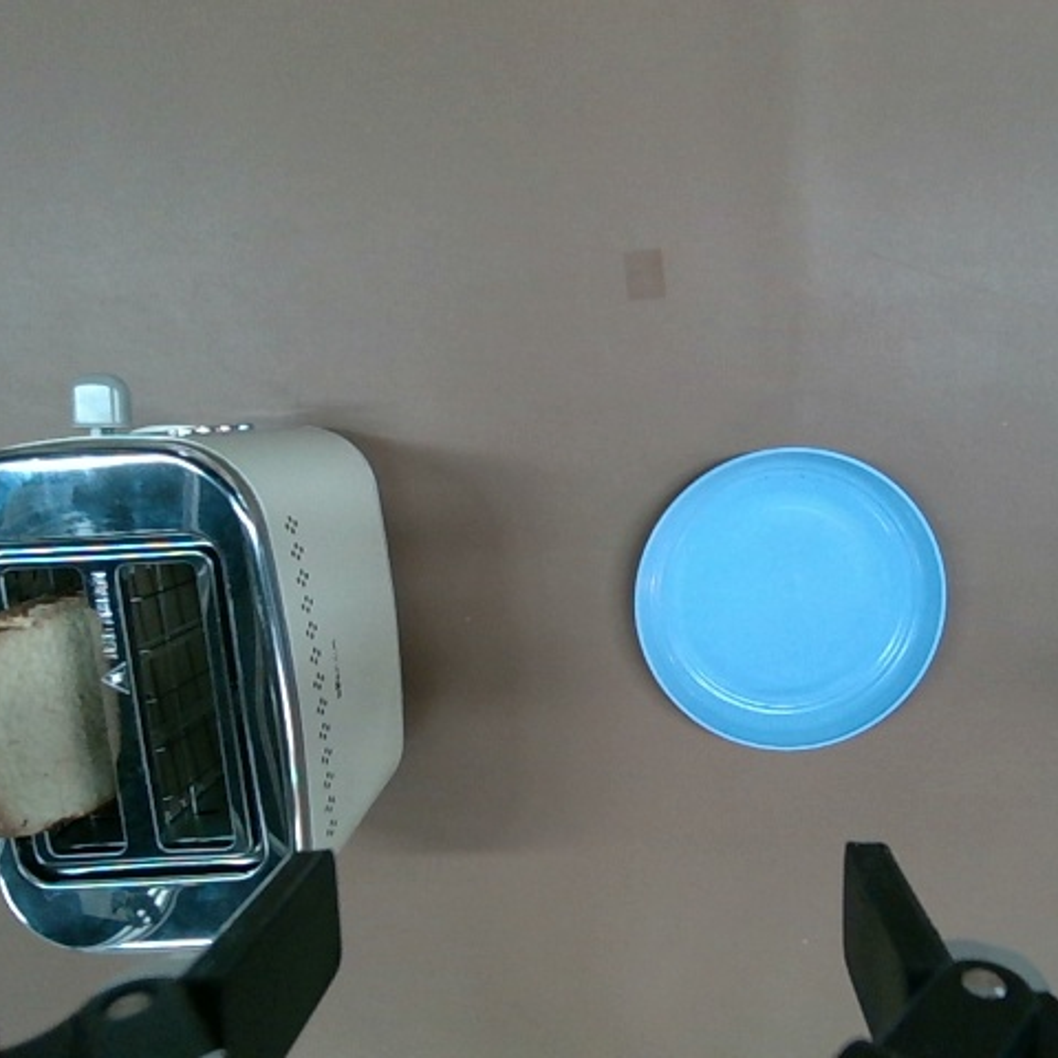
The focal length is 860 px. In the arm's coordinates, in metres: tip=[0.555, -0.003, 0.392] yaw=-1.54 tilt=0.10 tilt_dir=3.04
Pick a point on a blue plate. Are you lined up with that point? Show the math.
Blue plate: pixel (792, 583)
Where the gripper would land: (643, 521)
Offset right in the picture ≈ 0.097 m
Offset up in the picture ≈ -0.041 m
Picture right, in the arm's axes = (cos(yaw), sin(yaw)) = (cos(-1.54), sin(-1.54)) = (0.031, -1.000)
Picture up, in the arm's axes = (-sin(yaw), cos(yaw)) = (1.000, 0.031)
Move = offset right * picture right + offset up * picture up = 0.097 * (0.031, -1.000) + (-0.041) * (1.000, 0.031) = (-0.038, -0.098) m
Goal = tip + move = (0.555, -0.003) + (-0.038, -0.098) = (0.517, -0.101) m
Distance to move = sqrt((-0.038)^2 + (-0.098)^2) = 0.105 m
Lined up (within 0.02 m)? 0.105 >= 0.02, so no
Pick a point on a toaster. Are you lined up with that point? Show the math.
Toaster: pixel (225, 549)
Where the gripper would land: (643, 521)
Offset right in the picture ≈ -0.181 m
Offset up in the picture ≈ 0.021 m, after correcting for the viewing angle (in raw pixels, the point is below the landing spot)
Picture right, in the arm's axes = (cos(yaw), sin(yaw)) = (cos(-1.54), sin(-1.54)) = (0.031, -1.000)
Picture up, in the arm's axes = (-sin(yaw), cos(yaw)) = (1.000, 0.031)
Move = offset right * picture right + offset up * picture up = -0.181 * (0.031, -1.000) + 0.021 * (1.000, 0.031) = (0.015, 0.182) m
Goal = tip + move = (0.555, -0.003) + (0.015, 0.182) = (0.570, 0.179) m
Distance to move = sqrt(0.015^2 + 0.182^2) = 0.183 m
Lined up (within 0.02 m)? 0.183 >= 0.02, so no
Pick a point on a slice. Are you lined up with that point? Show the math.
Slice: pixel (23, 699)
Where the gripper would land: (643, 521)
Offset right in the picture ≈ -0.266 m
Offset up in the picture ≈ -0.040 m
Picture right, in the arm's axes = (cos(yaw), sin(yaw)) = (cos(-1.54), sin(-1.54)) = (0.031, -1.000)
Picture up, in the arm's axes = (-sin(yaw), cos(yaw)) = (1.000, 0.031)
Move = offset right * picture right + offset up * picture up = -0.266 * (0.031, -1.000) + (-0.040) * (1.000, 0.031) = (-0.048, 0.265) m
Goal = tip + move = (0.555, -0.003) + (-0.048, 0.265) = (0.507, 0.262) m
Distance to move = sqrt((-0.048)^2 + 0.265^2) = 0.269 m
Lined up (within 0.02 m)? 0.269 >= 0.02, so no
